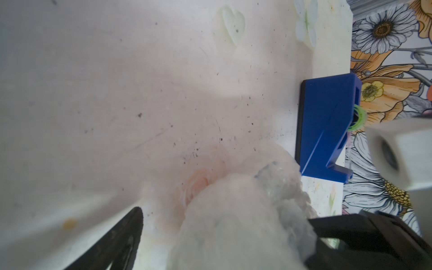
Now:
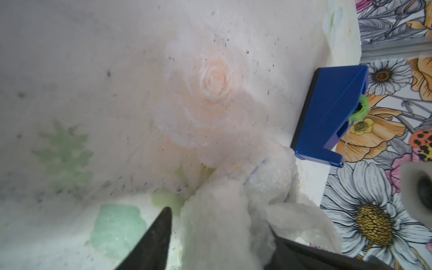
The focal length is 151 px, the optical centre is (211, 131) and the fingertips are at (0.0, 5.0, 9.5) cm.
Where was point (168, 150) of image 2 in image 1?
out of view
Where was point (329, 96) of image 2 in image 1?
[321, 113]
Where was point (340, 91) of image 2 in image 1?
[330, 106]
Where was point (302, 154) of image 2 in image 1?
[307, 175]
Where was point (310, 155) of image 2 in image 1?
[316, 177]
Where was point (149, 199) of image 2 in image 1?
out of view
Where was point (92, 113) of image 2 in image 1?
out of view
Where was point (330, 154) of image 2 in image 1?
[335, 173]
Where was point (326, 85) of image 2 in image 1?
[315, 100]
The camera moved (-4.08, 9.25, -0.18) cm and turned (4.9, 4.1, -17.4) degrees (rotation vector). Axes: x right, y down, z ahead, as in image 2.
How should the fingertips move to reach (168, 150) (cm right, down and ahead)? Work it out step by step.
In image 1: out of view, so can't triangulate
Estimated depth ~ 11.0 cm
Right of the camera = (x - centre x) * depth / focal length = (168 - 211) * 11.0 / 151 = -3.1 cm
Down from the camera = (y - centre y) * depth / focal length = (150 - 131) * 11.0 / 151 = 1.4 cm
From the fingertips = (right, down, depth) - fingertips = (-3.1, 1.4, 11.0) - (0.0, 5.0, 9.5) = (-3.1, -3.6, 1.5) cm
Is that point where the fingertips would close? no
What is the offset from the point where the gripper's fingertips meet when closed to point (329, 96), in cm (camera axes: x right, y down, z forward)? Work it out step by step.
In image 1: (321, 113)
Lens distortion: small
Corrected for the turn = (321, 113) rotated by (-4.9, -4.1, 17.4) degrees = (304, 157)
Parallax in y = 157 - 96 = 61 px
Pixels from centre = 157 - 131 = 26 px
Depth = (focal length * move down - pixels from centre * move ahead) / parallax = (151 * 9.25 - 26 * (-0.18)) / 61 = (1396.75 - (-4.68)) / 61 = 1401.43 / 61 = 23.0 cm
Right of the camera ~ 18.0 cm
Down from the camera ~ -4.9 cm
From the fingertips = (right, down, depth) - fingertips = (18.0, -4.9, 23.0) - (0.0, 5.0, 9.5) = (18.0, -9.9, 13.5) cm
Is that point where the fingertips would close? no
